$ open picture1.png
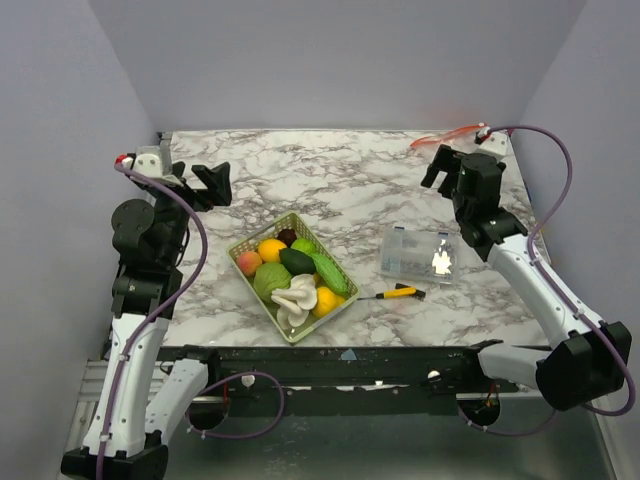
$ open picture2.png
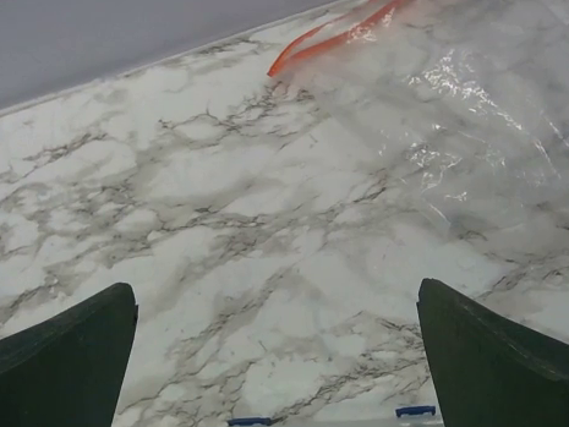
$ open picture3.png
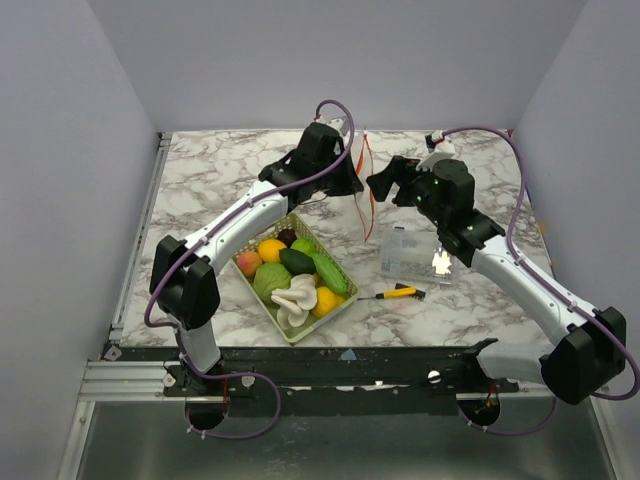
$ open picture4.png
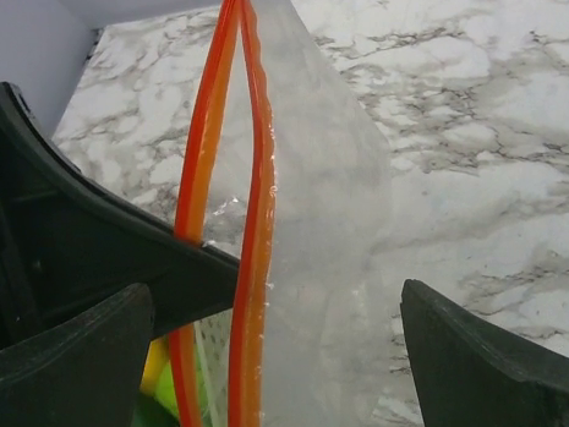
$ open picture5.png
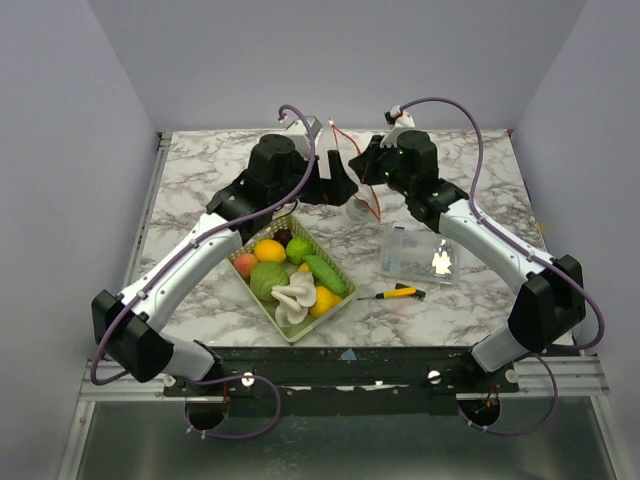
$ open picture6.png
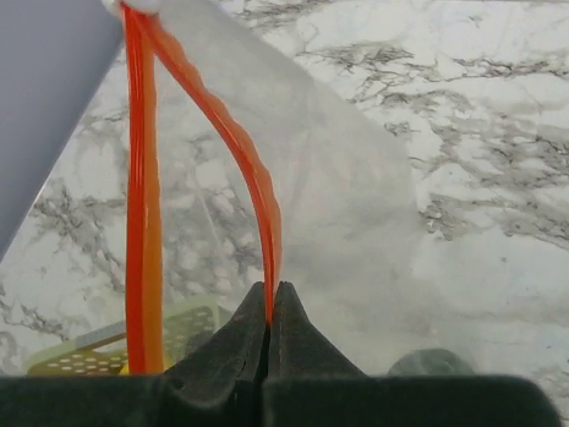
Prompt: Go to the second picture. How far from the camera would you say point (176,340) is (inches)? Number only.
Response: 16.3

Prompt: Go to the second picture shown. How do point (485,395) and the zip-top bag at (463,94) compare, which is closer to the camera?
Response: point (485,395)

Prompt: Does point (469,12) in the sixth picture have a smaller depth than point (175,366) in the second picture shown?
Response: No.

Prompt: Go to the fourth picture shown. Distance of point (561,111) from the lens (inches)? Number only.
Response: 15.7

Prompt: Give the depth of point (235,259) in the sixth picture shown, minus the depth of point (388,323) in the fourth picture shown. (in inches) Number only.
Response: 2.7

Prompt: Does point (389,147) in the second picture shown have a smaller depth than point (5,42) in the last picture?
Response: Yes.

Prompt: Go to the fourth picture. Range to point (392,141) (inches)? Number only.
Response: 18.1

